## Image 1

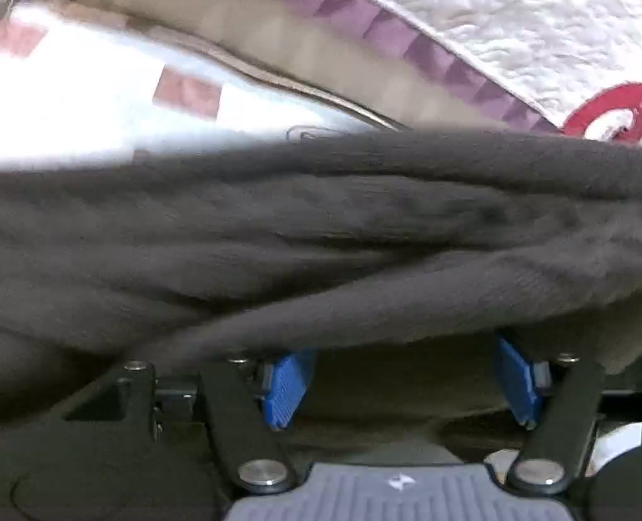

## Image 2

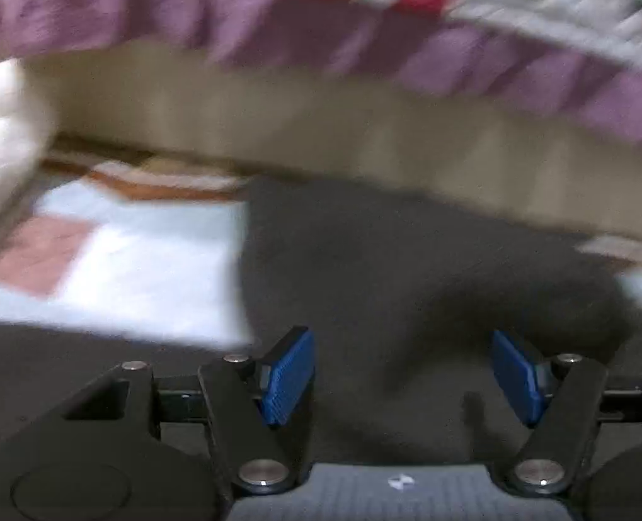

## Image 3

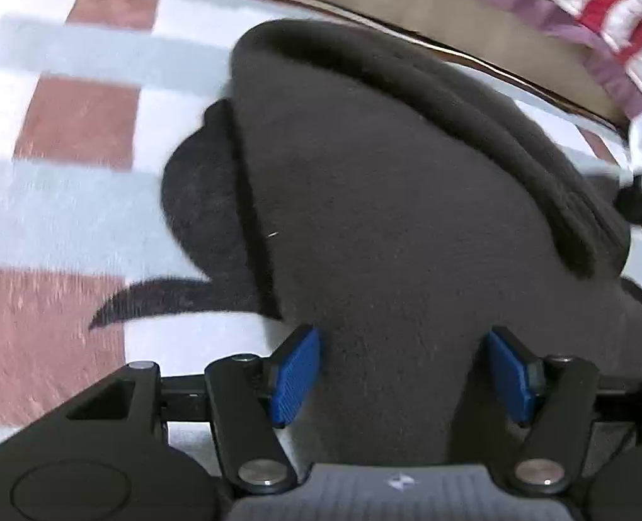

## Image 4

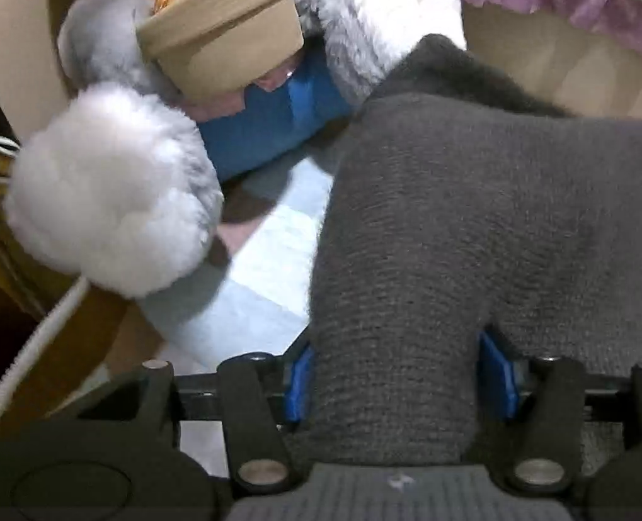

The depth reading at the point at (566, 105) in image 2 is 23.4 cm.
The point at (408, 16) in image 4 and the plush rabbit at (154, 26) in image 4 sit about 15.1 cm from each other.
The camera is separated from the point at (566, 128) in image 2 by 24.5 cm.
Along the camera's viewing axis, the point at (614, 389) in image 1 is 8.1 cm out.
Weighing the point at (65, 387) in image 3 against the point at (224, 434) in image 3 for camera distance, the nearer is the point at (224, 434) in image 3.
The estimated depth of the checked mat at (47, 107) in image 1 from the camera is 35.0 cm.
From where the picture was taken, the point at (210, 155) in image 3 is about 28.8 cm away.
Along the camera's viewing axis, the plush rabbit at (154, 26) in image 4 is 19.6 cm out.
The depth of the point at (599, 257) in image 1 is 10.9 cm.
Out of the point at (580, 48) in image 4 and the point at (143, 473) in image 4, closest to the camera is the point at (143, 473) in image 4.
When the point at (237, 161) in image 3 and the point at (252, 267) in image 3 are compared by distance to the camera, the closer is the point at (252, 267) in image 3.
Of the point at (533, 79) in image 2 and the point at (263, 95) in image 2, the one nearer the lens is the point at (533, 79) in image 2.
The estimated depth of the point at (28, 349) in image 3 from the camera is 18.0 cm.
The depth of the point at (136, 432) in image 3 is 7.4 cm.
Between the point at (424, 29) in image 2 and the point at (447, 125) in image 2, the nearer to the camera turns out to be the point at (424, 29) in image 2.
